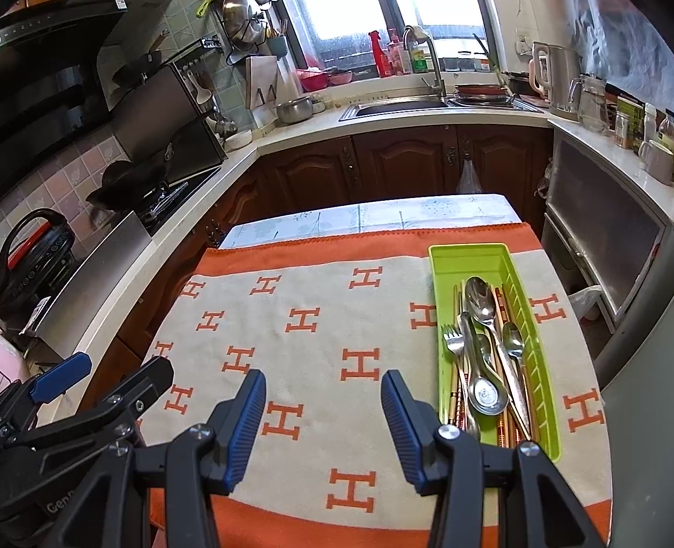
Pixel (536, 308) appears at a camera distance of 31.1 cm.
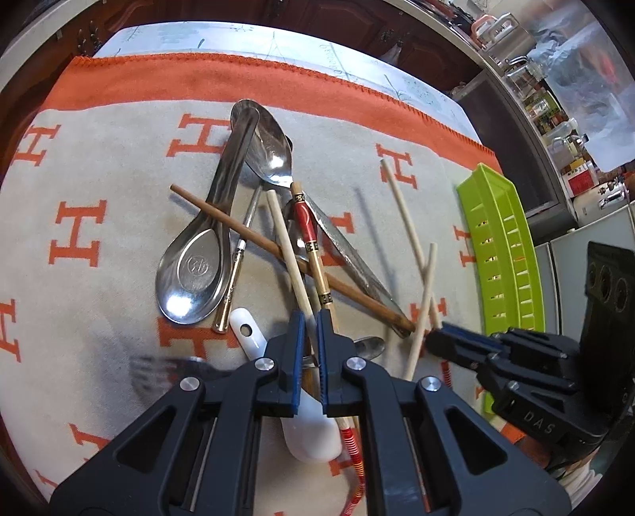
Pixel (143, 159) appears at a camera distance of 12.8 cm.
